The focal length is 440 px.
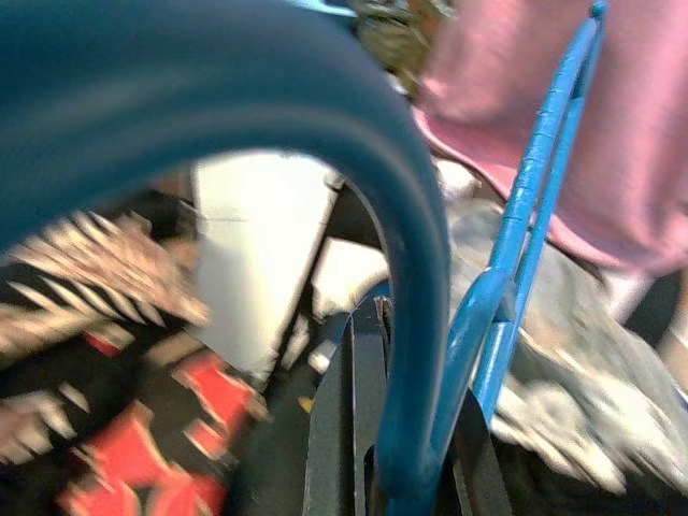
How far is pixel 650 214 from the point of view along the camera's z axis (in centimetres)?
38.4

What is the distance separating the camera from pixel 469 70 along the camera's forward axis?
0.427 m

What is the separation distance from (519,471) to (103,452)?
0.730ft

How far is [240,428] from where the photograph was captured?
21.4 centimetres

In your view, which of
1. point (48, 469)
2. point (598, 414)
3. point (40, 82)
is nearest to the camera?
point (40, 82)

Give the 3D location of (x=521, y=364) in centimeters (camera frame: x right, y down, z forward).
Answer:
(13.1, 8.1, 31.4)

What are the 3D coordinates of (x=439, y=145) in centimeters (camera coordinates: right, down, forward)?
(10.3, -11.4, 46.1)

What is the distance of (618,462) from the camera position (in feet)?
0.859

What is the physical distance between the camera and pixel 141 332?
0.203 metres

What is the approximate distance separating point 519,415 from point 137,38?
30.0cm

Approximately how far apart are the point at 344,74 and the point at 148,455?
196mm

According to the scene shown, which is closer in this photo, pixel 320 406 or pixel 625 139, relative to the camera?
pixel 320 406

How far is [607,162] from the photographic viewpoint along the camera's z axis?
37.0 centimetres

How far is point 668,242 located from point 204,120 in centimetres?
47.5

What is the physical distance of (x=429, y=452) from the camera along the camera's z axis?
0.062m

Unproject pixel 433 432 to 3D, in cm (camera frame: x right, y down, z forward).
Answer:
(1.4, 2.7, 6.5)

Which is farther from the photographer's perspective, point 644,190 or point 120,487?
point 644,190

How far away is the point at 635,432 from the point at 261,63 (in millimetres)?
325

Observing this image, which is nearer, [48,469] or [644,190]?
[48,469]

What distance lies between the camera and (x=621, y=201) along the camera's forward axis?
38.6 centimetres

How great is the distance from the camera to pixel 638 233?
1.309 feet

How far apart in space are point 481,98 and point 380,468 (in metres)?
0.427

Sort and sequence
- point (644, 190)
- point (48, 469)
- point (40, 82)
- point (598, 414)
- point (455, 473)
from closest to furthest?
point (40, 82)
point (455, 473)
point (48, 469)
point (598, 414)
point (644, 190)
